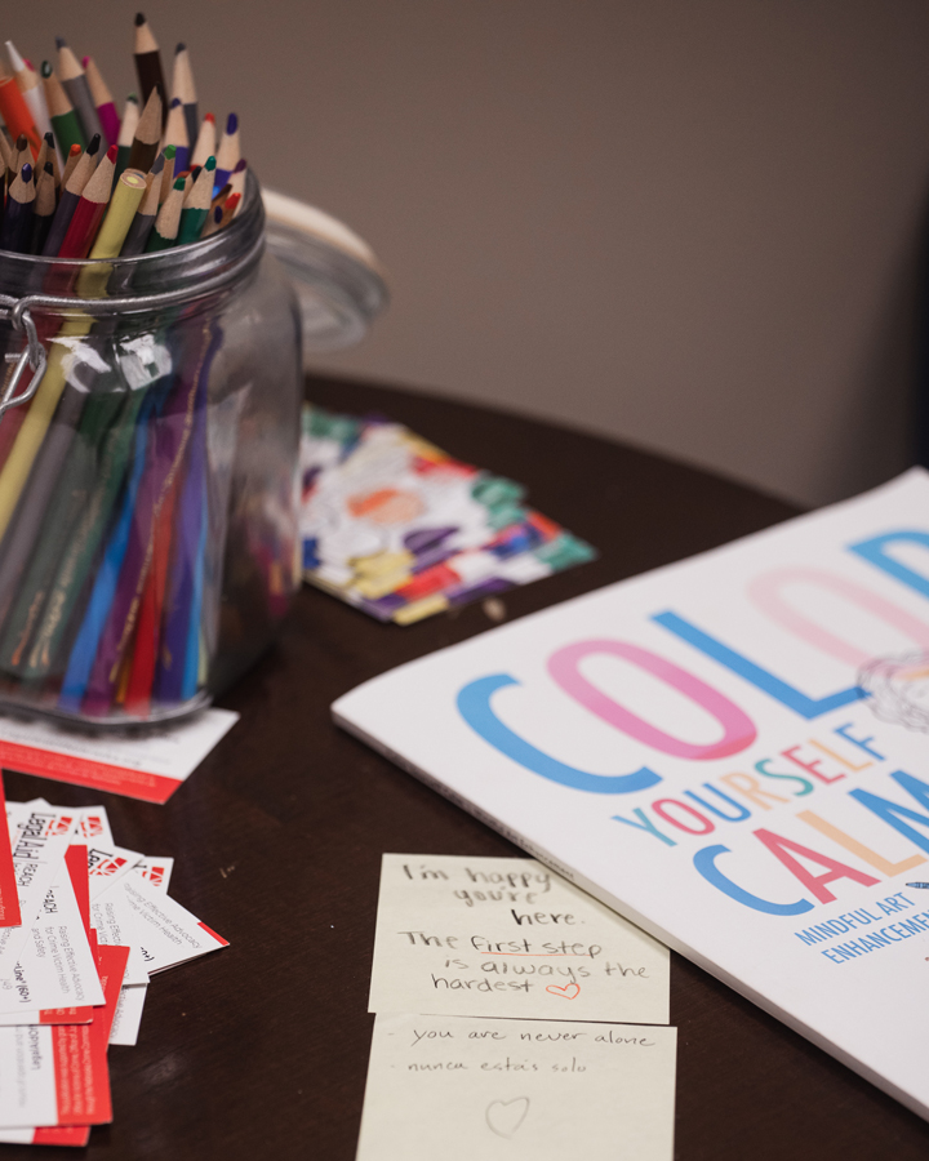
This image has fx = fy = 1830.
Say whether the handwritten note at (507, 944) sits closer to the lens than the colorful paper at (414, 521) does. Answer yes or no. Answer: yes
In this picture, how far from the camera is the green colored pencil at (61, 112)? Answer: 50.2 cm
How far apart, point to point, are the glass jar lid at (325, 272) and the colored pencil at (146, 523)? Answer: 13.6 cm
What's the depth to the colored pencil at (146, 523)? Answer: 49.2 cm
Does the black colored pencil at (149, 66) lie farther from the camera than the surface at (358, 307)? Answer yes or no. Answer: no
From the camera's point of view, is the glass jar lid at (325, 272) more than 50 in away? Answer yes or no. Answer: no
